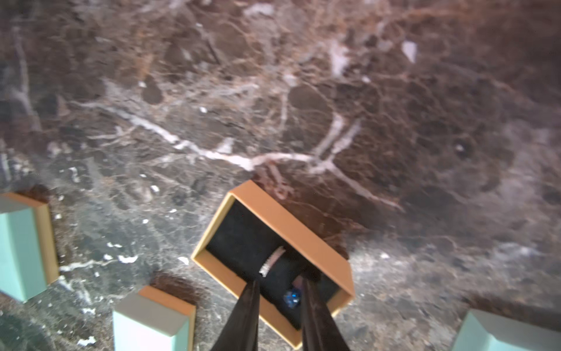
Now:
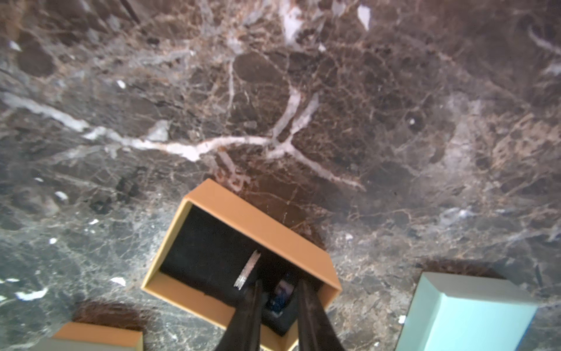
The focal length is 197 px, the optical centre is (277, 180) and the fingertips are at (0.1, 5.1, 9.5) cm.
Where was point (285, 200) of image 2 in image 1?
[323, 212]
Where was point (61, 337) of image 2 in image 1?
[141, 294]
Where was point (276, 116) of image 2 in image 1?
[319, 138]
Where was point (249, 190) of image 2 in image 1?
[291, 200]
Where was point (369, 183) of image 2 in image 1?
[408, 205]
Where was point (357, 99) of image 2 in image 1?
[399, 124]
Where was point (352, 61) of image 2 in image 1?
[395, 90]
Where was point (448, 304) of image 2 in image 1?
[498, 348]
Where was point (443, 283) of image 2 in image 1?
[495, 326]
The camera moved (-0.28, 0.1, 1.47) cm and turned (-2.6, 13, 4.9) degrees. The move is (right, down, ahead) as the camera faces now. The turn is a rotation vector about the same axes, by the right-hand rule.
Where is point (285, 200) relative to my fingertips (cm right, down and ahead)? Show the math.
In image 1: (323, 212)
Lens distortion: small
With the camera's turn undone = (323, 212) rotated by (2.6, -13, -4.9) degrees = (279, 200)
Parallax in x = 279 - 285 = -6 px, too small to triangulate
Estimated depth ≈ 10.4 cm
Right of the camera = (x - centre x) · depth / focal length = (285 - 277) · 10.4 / 197 = 0.4 cm
Down from the camera = (y - centre y) · depth / focal length = (200 - 180) · 10.4 / 197 = 1.1 cm
From the fingertips = (right, down, depth) - fingertips = (0.4, 1.1, 10.4) - (0.1, 5.1, 9.5) = (0.3, -4.0, 0.9) cm
Between the fingers? no
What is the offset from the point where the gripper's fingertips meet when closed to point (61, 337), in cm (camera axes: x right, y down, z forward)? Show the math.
In image 1: (141, 294)
Lens distortion: small
With the camera's turn undone = (141, 294) rotated by (2.6, -13, -4.9) degrees = (80, 319)
Parallax in x = 80 - 61 = 19 px
Pixels from centre = 80 - 277 = -197 px
Depth = (focal length · move right - pixels from centre · move ahead) / parallax = (197 · (-0.28) - (-197) · 1.47) / 19 = (-55.16 - (-289.59)) / 19 = 234.43 / 19 = 12.3 cm
Right of the camera ≈ -13.6 cm
Down from the camera ≈ 9.1 cm
From the fingertips = (right, down, depth) - fingertips = (-13.6, 9.1, 12.3) - (0.1, 5.1, 9.5) = (-13.7, 4.0, 2.8) cm
Between the fingers? no
